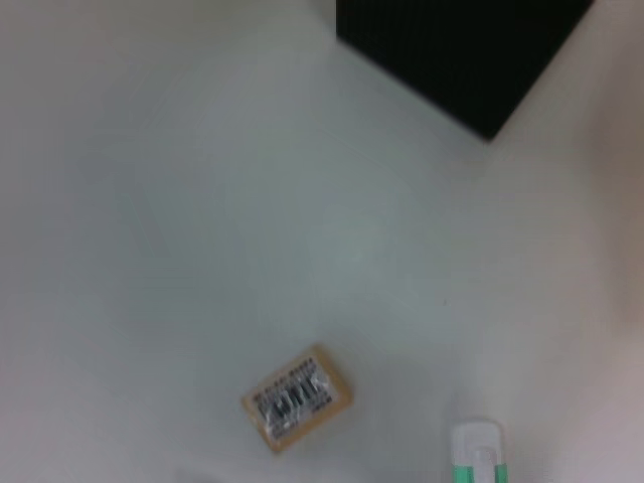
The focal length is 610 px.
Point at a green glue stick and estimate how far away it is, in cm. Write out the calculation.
Location: (475, 455)
Edges: (451, 450), (502, 450)
Size in the image = 502 - 451 = 51 px
Actual size ≈ 1.7 cm
Distance = focal length * actual size / size in the image = 610 * 1.7 / 51 = 20.3 cm
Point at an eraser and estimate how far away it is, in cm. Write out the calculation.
Location: (297, 394)
Edges: (255, 426), (339, 370)
Size in the image = sqrt((339 - 255)^2 + (426 - 370)^2) = 101 px
Actual size ≈ 3.3 cm
Distance = focal length * actual size / size in the image = 610 * 3.3 / 101 = 19.9 cm
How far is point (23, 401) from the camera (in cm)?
21.6
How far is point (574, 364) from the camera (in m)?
0.215
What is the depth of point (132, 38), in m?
0.232
